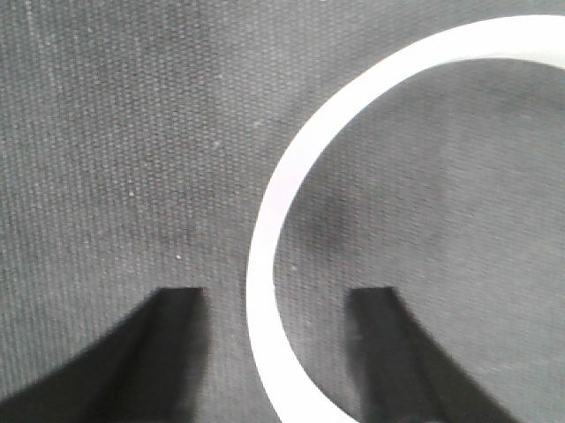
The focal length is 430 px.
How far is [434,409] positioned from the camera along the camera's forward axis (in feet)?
0.214

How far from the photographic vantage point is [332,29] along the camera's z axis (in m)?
0.137

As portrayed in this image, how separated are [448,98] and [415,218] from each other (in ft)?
0.132

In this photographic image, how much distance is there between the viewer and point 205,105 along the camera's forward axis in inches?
5.52

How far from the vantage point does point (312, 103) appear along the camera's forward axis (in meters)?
0.140

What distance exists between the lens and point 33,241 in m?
0.145

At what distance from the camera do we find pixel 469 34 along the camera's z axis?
0.121 m

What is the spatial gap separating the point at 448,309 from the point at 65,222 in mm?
133

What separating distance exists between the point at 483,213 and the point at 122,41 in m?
0.129

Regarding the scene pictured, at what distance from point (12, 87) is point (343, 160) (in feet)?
0.352

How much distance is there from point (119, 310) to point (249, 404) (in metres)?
0.057

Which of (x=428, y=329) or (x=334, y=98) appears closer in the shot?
(x=334, y=98)

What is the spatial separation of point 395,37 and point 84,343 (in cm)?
14.6

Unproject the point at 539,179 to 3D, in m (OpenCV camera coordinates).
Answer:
(0.088, -0.004, 0.144)

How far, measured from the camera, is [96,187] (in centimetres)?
14.3

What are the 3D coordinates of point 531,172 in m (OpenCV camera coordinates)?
(0.085, -0.007, 0.144)

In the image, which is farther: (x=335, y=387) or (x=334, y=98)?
(x=335, y=387)

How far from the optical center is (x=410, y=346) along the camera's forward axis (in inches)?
3.22

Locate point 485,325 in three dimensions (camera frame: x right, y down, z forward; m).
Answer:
(0.074, 0.046, 0.153)

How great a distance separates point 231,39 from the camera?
0.137m
